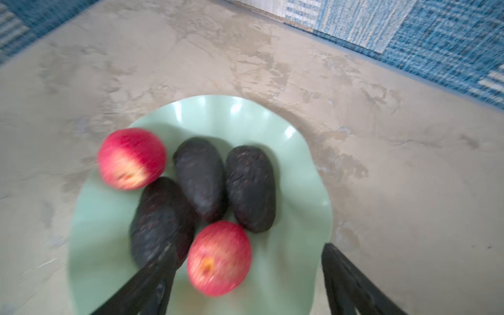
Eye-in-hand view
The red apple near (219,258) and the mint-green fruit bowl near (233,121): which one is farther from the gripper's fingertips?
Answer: the mint-green fruit bowl
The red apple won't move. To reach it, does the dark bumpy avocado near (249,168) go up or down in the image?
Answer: down
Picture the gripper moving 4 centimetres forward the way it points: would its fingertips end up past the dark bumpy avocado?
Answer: no
